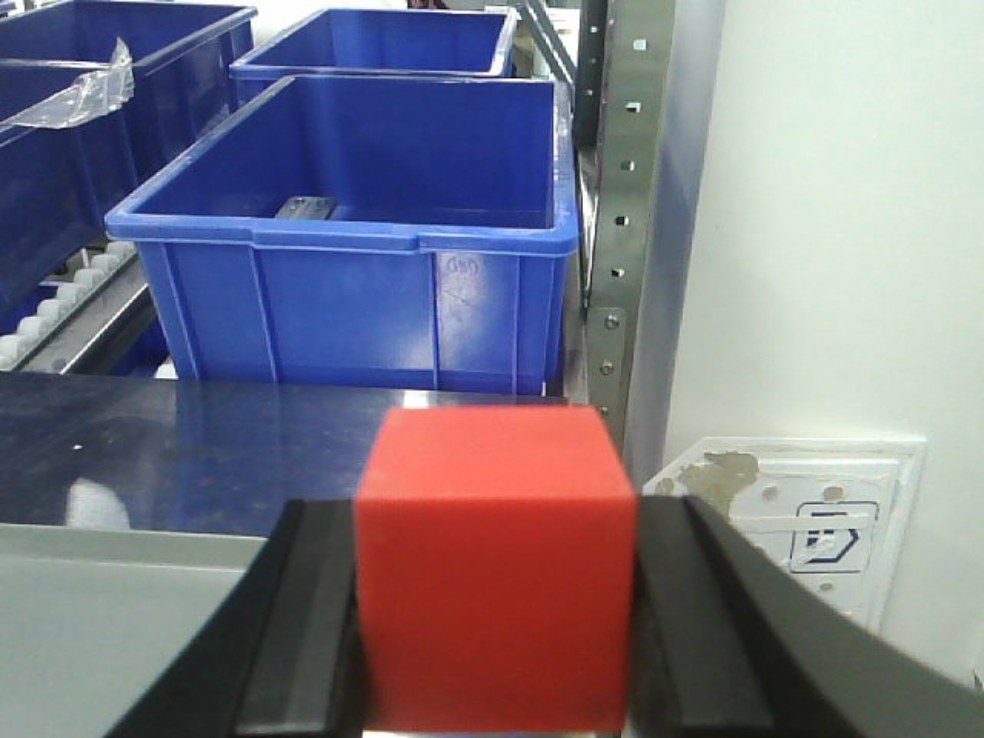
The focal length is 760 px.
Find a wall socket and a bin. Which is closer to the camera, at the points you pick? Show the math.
Wall socket: pixel (824, 506), depth ~ 83.2 cm
Bin: pixel (425, 285), depth ~ 55.9 cm
Comparison: 55.9 < 83.2
Answer: bin
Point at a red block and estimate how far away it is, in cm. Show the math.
Position in the image: (497, 511)
Edge pixels: (359, 568), (632, 568)
Apparent size = 632 - 359 = 273 px
True size ~ 3.2 cm
Distance = focal length * true size / apparent size = 760 * 3.2 / 273 = 8.9 cm
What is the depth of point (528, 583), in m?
0.090
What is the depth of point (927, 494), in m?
0.829
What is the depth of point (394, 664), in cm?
9.2
